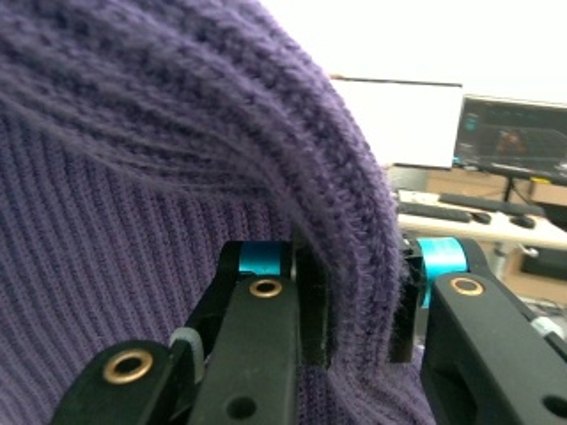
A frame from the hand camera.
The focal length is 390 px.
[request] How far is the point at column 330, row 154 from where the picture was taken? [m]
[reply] About 0.072 meters.
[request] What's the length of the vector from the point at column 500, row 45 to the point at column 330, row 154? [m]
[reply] About 3.123 meters.
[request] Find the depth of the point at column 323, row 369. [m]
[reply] About 0.098 meters.
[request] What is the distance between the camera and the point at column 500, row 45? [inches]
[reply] About 101.1 inches.
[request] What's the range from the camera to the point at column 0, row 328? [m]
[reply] About 0.148 meters.
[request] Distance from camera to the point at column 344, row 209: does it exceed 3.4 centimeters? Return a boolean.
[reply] True
